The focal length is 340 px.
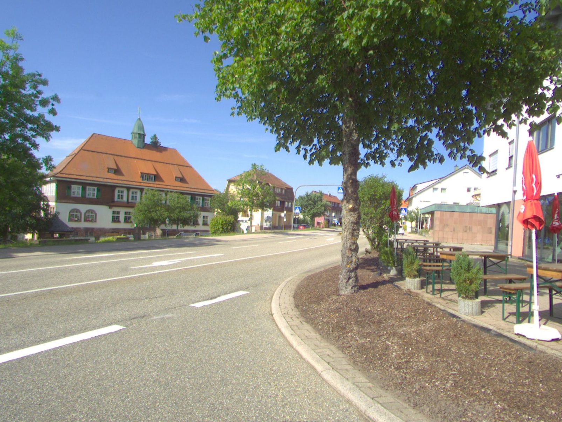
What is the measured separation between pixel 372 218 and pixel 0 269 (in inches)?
534

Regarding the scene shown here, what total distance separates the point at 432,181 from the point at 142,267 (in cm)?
6440

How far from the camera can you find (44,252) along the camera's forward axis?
1388cm

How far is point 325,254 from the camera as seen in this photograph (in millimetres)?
16987

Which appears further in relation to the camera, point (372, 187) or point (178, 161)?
point (178, 161)

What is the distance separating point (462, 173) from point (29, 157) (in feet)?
213

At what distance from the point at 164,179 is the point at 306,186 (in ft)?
108

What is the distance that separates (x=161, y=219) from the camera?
181 ft

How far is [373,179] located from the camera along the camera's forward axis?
16282 millimetres

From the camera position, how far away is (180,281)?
8.74 m

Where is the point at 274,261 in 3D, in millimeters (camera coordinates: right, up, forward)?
(-225, -1869, 13313)

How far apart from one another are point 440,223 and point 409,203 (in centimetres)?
4660

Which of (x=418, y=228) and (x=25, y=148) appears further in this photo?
(x=418, y=228)

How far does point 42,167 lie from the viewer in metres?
17.6

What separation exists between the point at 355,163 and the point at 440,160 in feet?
8.44

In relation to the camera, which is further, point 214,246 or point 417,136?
point 214,246

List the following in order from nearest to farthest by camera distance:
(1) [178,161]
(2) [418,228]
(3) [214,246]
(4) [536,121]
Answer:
(4) [536,121] → (3) [214,246] → (2) [418,228] → (1) [178,161]

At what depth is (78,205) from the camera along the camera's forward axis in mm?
56077

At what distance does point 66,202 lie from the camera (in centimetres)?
5500

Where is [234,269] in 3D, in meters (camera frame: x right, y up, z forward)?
(-1.47, -1.78, 11.05)

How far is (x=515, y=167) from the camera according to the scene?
15333mm

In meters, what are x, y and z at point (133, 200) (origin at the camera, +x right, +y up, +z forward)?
(-25.67, 1.76, 61.78)

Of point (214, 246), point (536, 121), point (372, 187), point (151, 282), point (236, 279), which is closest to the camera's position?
point (536, 121)
